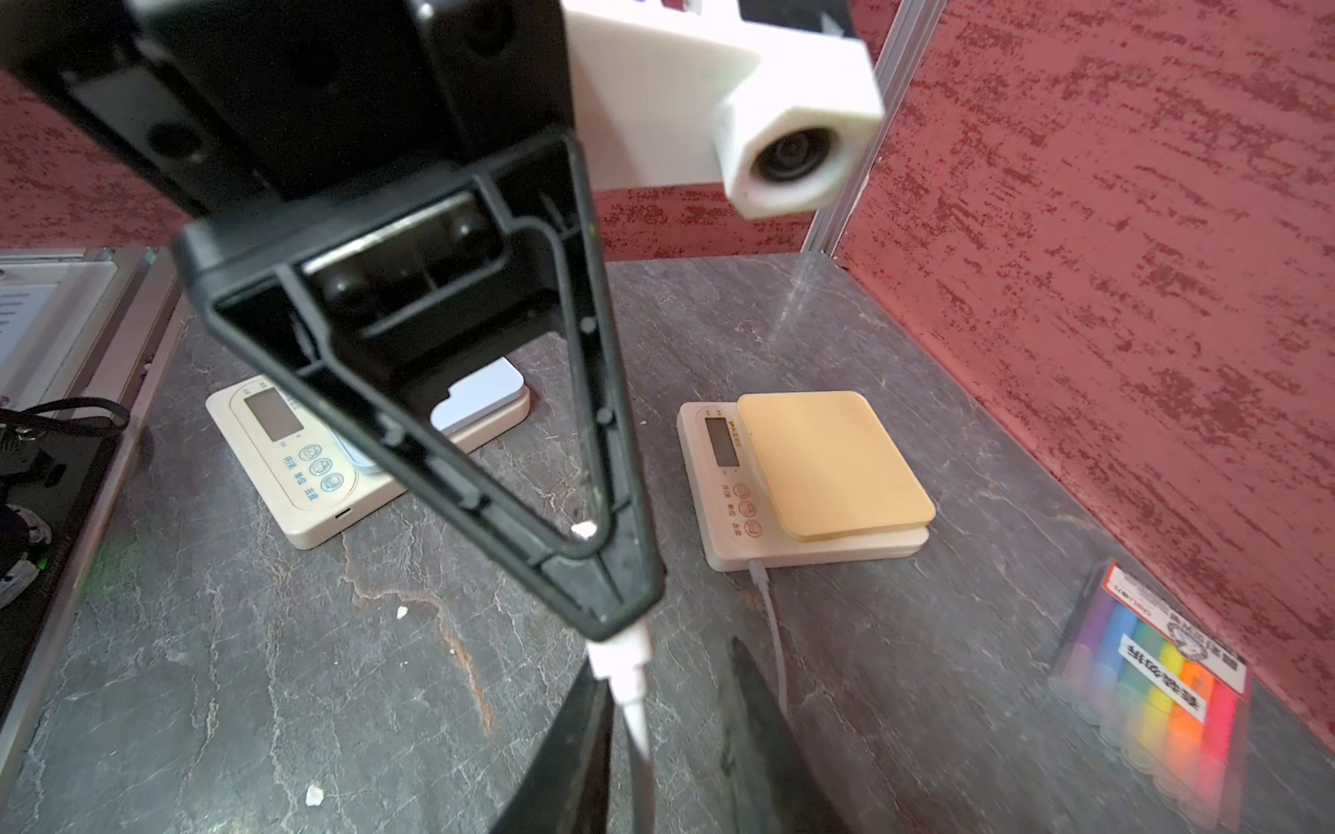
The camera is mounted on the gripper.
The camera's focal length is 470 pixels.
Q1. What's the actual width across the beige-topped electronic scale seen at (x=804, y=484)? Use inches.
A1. 6.9

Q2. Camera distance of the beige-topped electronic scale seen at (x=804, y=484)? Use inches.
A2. 13.5

